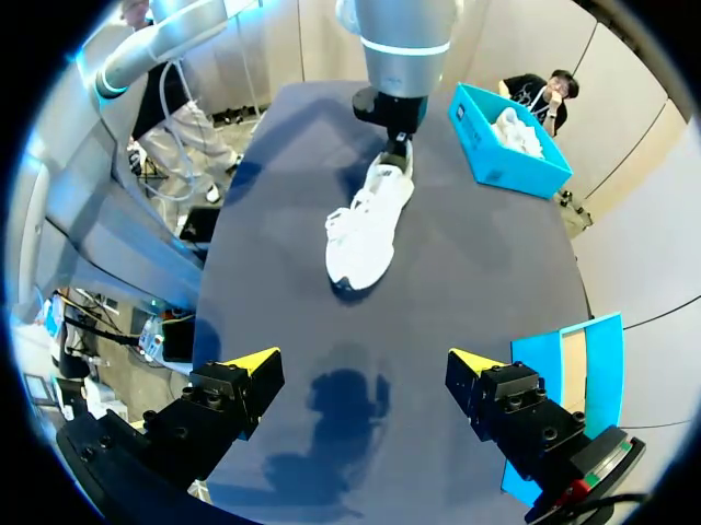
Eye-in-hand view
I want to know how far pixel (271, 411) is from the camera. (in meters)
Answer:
0.326 m.
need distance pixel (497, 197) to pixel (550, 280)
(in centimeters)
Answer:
It's about 26.1 cm.
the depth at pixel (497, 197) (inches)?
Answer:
Depth: 20.7 in.
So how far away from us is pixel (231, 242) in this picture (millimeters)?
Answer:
Looks like 436 mm.
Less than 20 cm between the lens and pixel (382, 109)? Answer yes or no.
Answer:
No
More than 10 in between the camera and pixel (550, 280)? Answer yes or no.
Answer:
Yes
